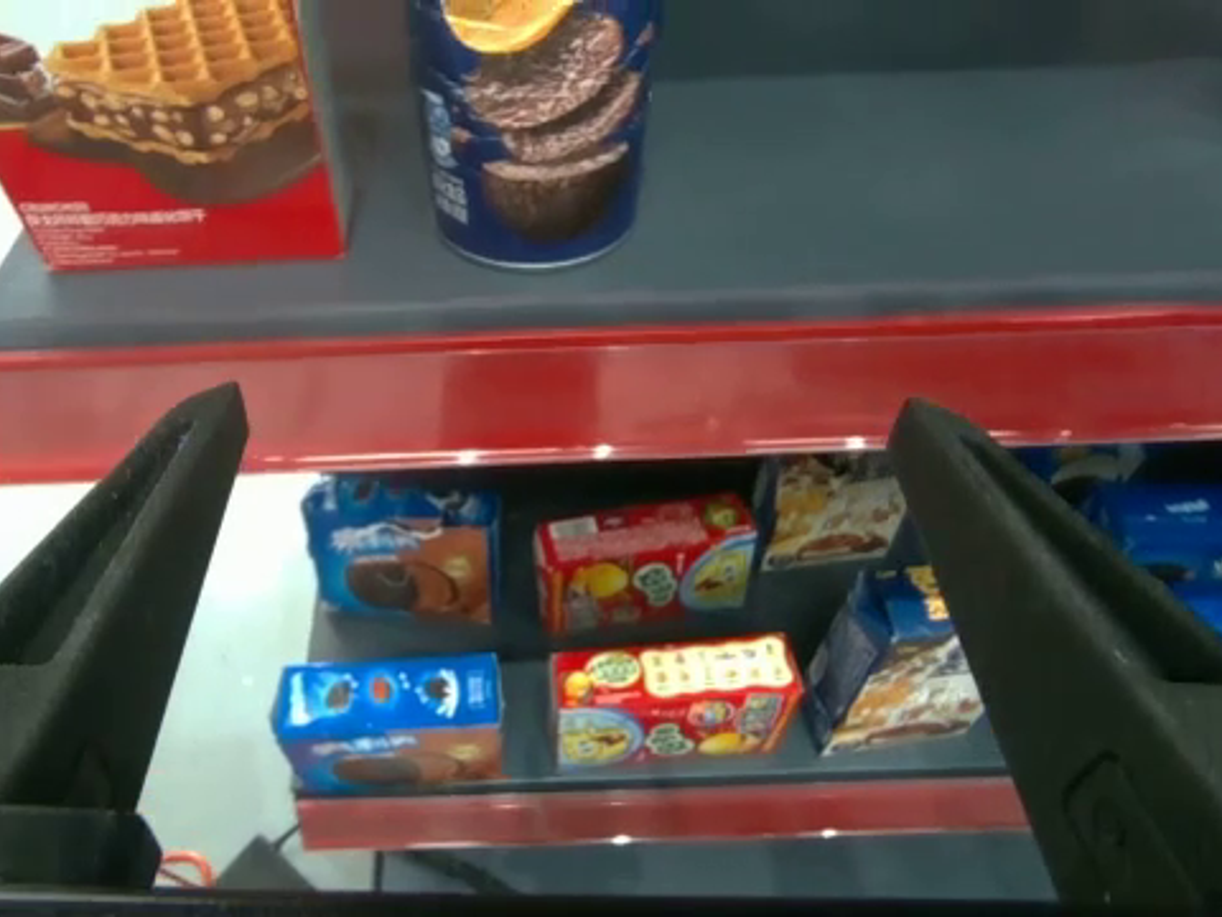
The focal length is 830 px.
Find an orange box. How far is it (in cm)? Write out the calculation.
Pixel: (663, 701)
Edge pixels: (559, 710), (800, 690)
Span in the image = sqrt((800 - 559)^2 + (710 - 690)^2) = 242 px
Real span: about 13.6 cm
Distance = focal length * real span / span in the image = 830 * 13.6 / 242 = 46.6 cm
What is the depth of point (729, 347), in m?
0.23
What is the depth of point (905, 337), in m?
0.23
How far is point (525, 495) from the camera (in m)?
0.60
